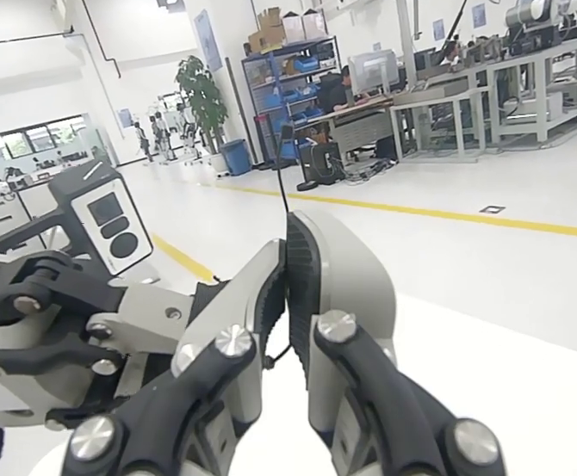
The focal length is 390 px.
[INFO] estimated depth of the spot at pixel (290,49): 4.75 meters
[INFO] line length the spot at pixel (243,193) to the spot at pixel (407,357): 4.38 meters
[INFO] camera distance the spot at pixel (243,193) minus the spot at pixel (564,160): 1.77 meters
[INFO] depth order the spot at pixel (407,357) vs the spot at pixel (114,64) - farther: the spot at pixel (114,64)
